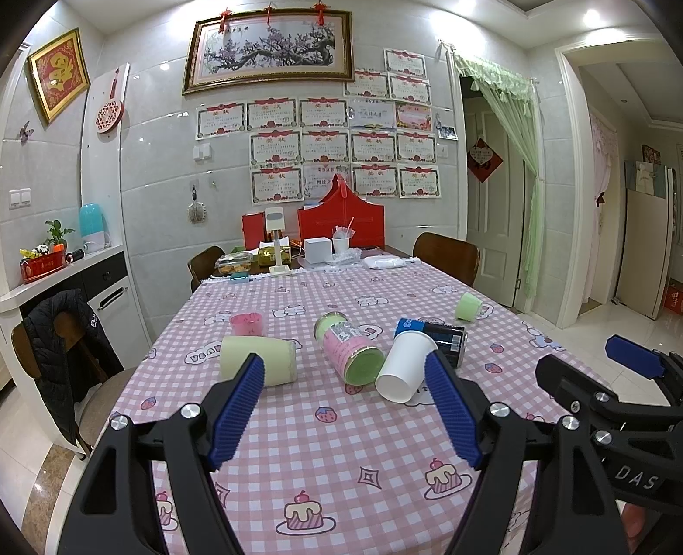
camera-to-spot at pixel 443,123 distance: 1.4m
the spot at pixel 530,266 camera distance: 1.9m
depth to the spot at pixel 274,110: 1.2m
